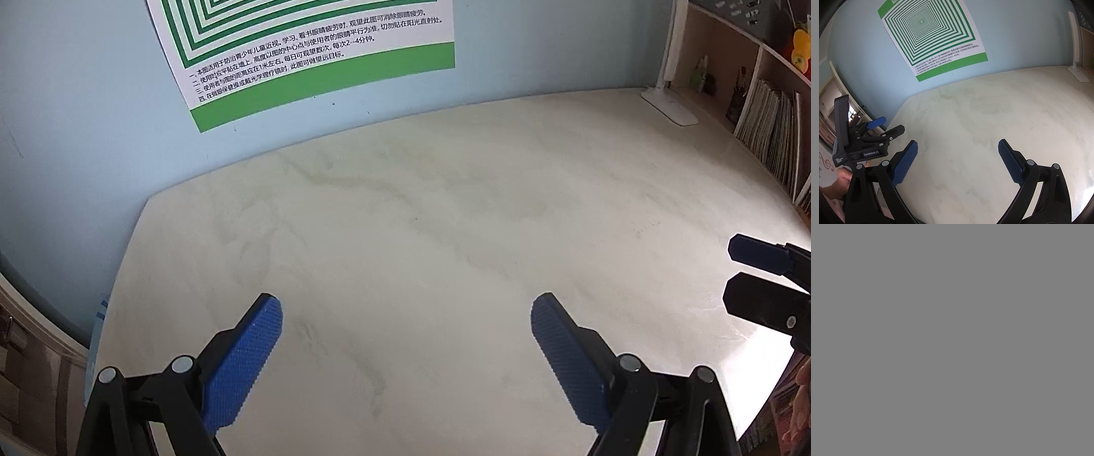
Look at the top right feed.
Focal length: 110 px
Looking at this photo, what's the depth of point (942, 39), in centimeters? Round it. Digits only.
45

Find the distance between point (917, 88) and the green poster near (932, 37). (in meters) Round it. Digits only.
0.41

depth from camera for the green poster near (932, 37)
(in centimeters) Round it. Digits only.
45

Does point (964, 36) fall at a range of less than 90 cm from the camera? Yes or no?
yes

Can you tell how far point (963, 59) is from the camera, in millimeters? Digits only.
509

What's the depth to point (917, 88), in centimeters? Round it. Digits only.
75

